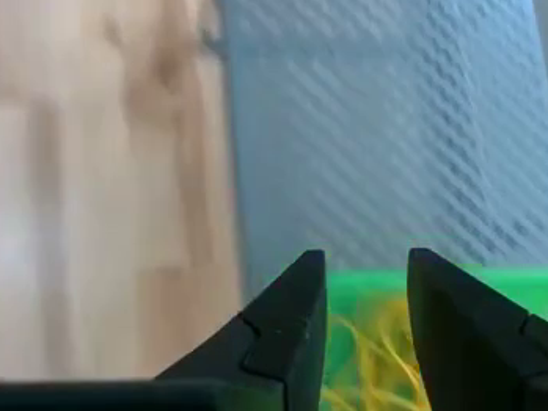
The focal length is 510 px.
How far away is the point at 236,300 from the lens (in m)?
0.414

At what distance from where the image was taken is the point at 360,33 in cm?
31.6

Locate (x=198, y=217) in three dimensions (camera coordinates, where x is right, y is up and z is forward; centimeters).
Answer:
(-5.8, -0.9, 41.5)

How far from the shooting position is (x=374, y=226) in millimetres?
303

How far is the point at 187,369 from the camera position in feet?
0.206

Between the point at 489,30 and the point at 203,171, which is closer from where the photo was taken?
the point at 489,30

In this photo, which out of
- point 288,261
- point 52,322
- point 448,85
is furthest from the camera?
point 52,322

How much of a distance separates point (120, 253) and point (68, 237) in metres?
0.038

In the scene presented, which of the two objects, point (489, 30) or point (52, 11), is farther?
point (52, 11)

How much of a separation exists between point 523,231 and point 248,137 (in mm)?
191

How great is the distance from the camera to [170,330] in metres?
0.400

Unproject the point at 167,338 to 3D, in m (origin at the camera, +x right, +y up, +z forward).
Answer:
(-0.079, -0.100, 0.399)

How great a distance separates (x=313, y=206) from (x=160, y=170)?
0.535 ft

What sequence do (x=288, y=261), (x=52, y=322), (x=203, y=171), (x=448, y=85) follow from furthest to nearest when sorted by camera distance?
(x=203, y=171) → (x=52, y=322) → (x=448, y=85) → (x=288, y=261)

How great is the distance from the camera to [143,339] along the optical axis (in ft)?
1.295

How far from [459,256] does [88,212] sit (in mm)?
267

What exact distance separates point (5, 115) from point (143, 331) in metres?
0.187

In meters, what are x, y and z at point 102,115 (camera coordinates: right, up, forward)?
(-0.130, 0.070, 0.408)

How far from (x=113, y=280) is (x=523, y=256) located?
0.292 metres

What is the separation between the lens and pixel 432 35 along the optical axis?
328mm

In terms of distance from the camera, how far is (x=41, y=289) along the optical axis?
383 millimetres

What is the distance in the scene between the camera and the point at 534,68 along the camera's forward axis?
34.1 cm
